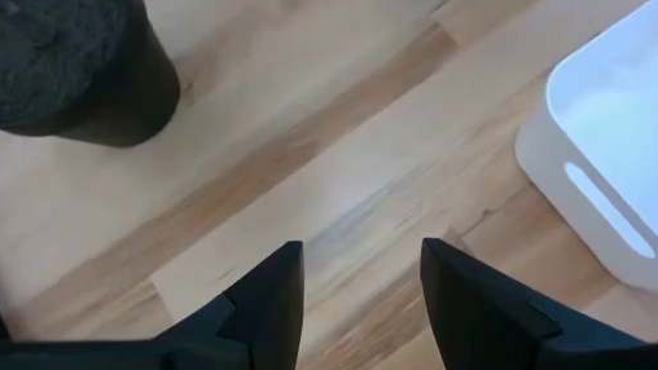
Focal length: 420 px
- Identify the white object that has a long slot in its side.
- It is a white, open-topped bin or basket with a slot that looks like a handle.
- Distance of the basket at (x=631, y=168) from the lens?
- The basket at (x=631, y=168) sits about 11.1 in away.
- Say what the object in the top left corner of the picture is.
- It is a dark, rounded object that looks like a black pot or cup.
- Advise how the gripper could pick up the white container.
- Grip it by one of its thin side walls, and lift it slowly so it stays level.
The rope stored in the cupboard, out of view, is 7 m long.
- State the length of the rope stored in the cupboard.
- 7 m
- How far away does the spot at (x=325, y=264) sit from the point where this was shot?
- Depth: 11.4 in.
